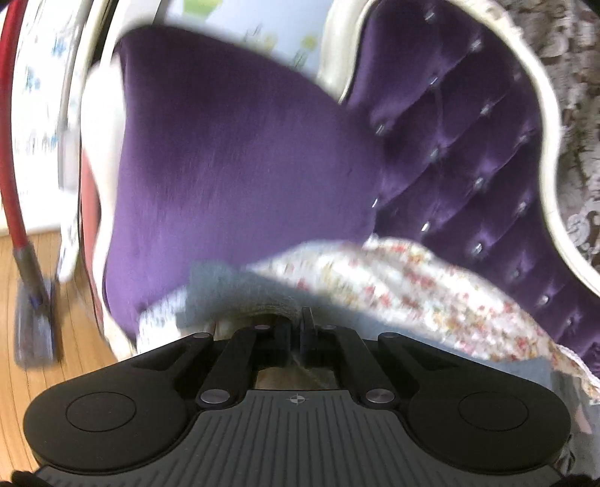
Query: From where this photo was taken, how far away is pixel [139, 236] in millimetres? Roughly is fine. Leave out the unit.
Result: 169
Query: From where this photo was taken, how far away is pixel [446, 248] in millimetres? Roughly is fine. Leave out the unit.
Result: 416
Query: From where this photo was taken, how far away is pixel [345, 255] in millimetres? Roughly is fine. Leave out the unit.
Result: 283
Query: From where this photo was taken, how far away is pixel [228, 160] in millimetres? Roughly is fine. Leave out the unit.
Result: 182
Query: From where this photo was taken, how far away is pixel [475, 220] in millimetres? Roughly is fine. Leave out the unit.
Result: 390
